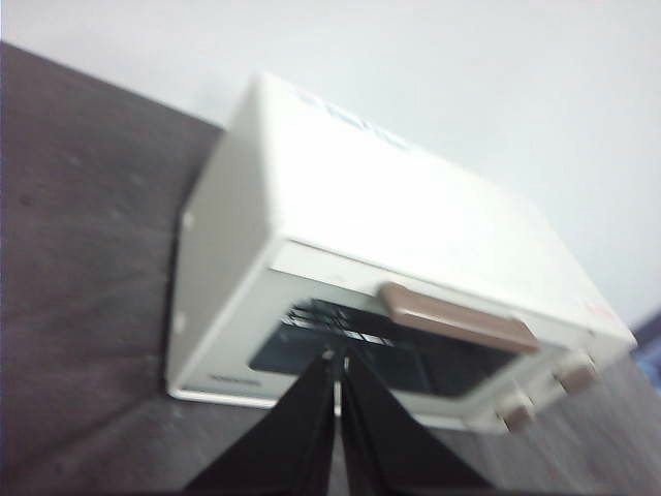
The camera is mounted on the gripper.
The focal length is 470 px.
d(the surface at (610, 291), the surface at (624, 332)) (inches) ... 37.8
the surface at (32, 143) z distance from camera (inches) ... 18.8
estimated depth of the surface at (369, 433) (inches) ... 3.1
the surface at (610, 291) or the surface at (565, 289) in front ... surface at (565, 289)
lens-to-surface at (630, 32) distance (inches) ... 26.9
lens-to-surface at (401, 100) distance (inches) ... 27.9
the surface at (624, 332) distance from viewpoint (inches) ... 16.4
